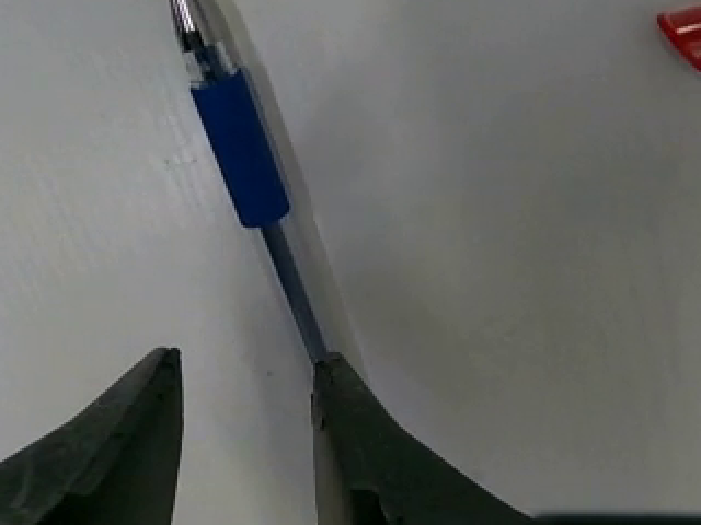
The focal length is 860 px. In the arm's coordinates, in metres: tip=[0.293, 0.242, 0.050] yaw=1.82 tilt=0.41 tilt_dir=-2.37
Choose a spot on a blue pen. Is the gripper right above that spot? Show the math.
Blue pen: at (222, 90)
Where the gripper would land: (285, 270)
Error right in the picture ≈ -0.011 m
Error up in the picture ≈ 0.040 m
Picture right, in the arm's axes = (cos(yaw), sin(yaw)) = (cos(1.82), sin(1.82)) = (-0.247, 0.969)
Picture up, in the arm's axes = (-sin(yaw), cos(yaw)) = (-0.969, -0.247)
Move = error right × picture right + error up × picture up = -0.011 × (-0.247, 0.969) + 0.040 × (-0.969, -0.247) = (-0.036, -0.021) m
Target = tip + move = (0.293, 0.242) + (-0.036, -0.021) = (0.257, 0.221) m
Distance to move = √((-0.036)² + (-0.021)²) = 0.042 m
Lined up (within 0.02 m)? 0.042 ≥ 0.02, so no
